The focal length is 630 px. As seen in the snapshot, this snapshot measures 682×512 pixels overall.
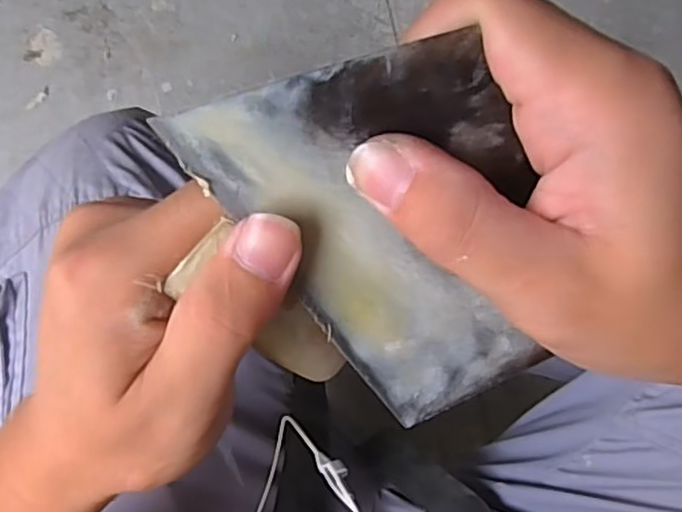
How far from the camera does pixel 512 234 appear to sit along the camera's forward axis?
146mm

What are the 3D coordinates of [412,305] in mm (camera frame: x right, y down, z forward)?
(22, 15, 191)

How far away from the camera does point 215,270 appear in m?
0.157

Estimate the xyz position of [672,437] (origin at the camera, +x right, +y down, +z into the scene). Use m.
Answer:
(0.173, 0.094, 0.326)

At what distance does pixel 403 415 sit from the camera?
0.219m

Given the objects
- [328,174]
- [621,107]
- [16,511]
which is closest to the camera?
[621,107]

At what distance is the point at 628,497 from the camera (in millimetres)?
344

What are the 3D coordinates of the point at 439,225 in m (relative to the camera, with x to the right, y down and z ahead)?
(0.023, -0.007, 0.147)

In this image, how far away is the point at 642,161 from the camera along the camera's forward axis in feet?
0.448

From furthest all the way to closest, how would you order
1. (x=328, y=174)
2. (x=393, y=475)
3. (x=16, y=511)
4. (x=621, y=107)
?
1. (x=393, y=475)
2. (x=16, y=511)
3. (x=328, y=174)
4. (x=621, y=107)

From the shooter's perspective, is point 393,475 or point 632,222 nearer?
point 632,222

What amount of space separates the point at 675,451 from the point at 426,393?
0.190m

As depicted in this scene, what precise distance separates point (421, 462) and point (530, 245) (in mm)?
322

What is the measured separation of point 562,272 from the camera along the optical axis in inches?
5.79

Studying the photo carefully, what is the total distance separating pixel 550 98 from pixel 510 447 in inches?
13.66

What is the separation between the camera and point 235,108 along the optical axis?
0.478 feet

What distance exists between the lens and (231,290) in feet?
0.516

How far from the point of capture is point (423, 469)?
16.76 inches

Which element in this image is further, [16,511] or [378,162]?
[16,511]

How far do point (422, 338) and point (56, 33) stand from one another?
609mm

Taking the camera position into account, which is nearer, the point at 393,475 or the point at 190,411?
the point at 190,411

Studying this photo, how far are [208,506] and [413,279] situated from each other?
0.250 m

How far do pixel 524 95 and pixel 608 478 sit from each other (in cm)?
28.9
